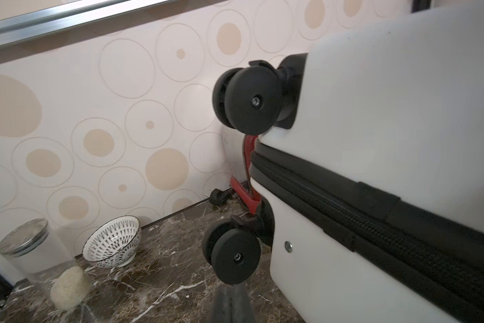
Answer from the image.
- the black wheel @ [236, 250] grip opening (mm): 55
